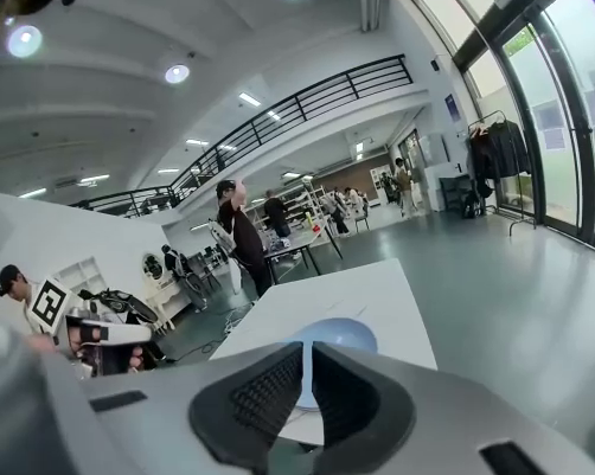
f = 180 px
pixel (290, 117) range from camera: 4.1 m.
pixel of the plate: (337, 334)
